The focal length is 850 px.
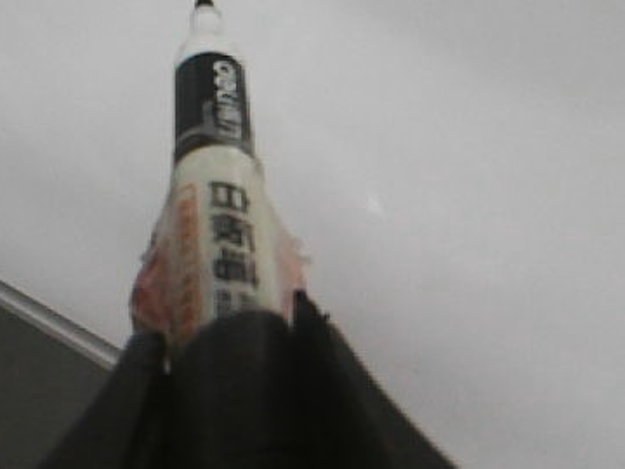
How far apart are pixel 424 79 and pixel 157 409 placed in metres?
0.23

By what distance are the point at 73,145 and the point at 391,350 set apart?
0.554ft

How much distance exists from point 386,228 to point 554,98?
0.09 m

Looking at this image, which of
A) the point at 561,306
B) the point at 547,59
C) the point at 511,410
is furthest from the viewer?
the point at 511,410

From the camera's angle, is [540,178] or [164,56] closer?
[540,178]

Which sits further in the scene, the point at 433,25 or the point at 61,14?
the point at 61,14

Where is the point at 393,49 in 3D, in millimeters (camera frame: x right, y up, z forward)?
(28, 65, 300)

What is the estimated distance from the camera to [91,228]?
1.345ft

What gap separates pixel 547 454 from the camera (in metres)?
0.37

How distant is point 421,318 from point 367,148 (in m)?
0.08

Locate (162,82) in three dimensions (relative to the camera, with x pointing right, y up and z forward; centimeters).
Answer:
(-6.2, 6.3, 34.7)

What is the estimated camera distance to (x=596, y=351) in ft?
1.10

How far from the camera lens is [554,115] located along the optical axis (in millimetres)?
291

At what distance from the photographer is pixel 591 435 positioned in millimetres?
357

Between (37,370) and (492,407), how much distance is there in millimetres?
922

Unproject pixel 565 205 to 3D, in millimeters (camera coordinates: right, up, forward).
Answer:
(86, 10, 307)

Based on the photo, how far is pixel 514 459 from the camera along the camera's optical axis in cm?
38.1

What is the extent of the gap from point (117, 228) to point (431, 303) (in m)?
0.15

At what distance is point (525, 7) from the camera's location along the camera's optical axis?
275 millimetres

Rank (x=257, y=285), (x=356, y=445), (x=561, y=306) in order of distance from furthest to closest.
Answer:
(x=561, y=306)
(x=257, y=285)
(x=356, y=445)

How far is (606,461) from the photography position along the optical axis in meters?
0.36

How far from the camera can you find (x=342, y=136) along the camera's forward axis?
12.86 inches

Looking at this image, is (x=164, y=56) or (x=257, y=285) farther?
(x=164, y=56)
